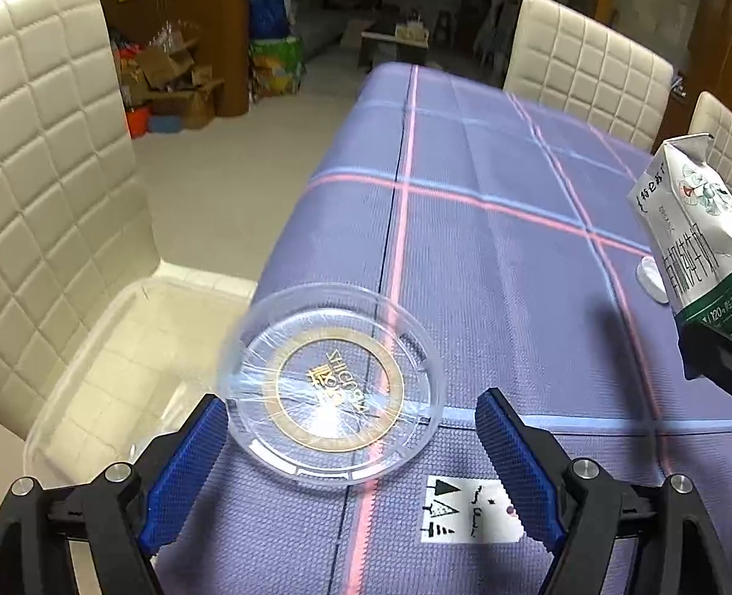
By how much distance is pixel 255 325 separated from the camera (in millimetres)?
163

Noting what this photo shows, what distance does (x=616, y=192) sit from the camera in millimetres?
332

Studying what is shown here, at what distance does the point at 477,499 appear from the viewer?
12.2 cm

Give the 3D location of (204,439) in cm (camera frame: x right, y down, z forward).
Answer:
(-4.6, 4.1, 9.4)

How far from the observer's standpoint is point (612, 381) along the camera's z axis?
167 millimetres

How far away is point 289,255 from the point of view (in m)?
0.20

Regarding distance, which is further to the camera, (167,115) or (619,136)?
(167,115)

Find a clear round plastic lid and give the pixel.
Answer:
[336, 383]

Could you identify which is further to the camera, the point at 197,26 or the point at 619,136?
the point at 197,26

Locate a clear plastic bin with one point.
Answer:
[108,368]

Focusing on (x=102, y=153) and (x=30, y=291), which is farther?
(x=102, y=153)

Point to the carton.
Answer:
[706,241]

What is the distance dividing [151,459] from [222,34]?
7.406 feet

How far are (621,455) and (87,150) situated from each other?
559 millimetres

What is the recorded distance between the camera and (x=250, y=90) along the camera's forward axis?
2143mm

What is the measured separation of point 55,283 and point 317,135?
1.81 meters

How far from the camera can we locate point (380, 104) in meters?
0.36

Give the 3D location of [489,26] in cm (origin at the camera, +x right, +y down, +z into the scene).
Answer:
(177.1, -377.2, 399.6)

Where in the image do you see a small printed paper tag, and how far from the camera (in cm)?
(469, 508), 12.0 cm

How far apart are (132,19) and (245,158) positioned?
1298 millimetres

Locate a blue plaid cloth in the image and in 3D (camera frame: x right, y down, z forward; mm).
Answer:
(473, 222), at (71, -49, 236)

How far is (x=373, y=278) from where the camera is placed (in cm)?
19.0
